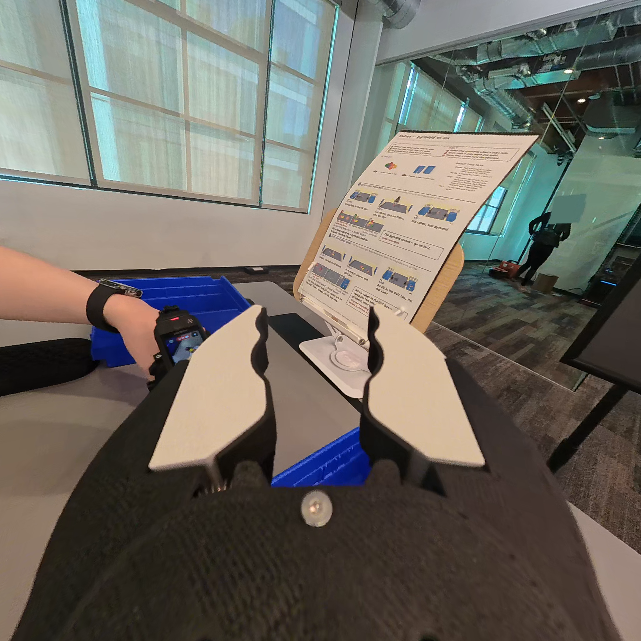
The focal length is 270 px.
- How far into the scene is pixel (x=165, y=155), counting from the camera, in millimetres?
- 2498 mm.
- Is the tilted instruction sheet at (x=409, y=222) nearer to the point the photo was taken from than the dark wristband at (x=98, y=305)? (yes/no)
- No.
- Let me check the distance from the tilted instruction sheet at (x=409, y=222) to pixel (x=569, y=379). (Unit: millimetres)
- 2797 mm.
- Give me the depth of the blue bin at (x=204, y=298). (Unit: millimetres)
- 743 mm.
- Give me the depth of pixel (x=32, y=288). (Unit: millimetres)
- 308 mm.
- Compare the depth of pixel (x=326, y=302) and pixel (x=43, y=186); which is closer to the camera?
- Pixel (x=326, y=302).
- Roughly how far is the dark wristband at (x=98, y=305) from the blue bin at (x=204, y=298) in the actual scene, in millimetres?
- 433 mm.
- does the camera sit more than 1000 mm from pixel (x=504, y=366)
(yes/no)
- Yes.
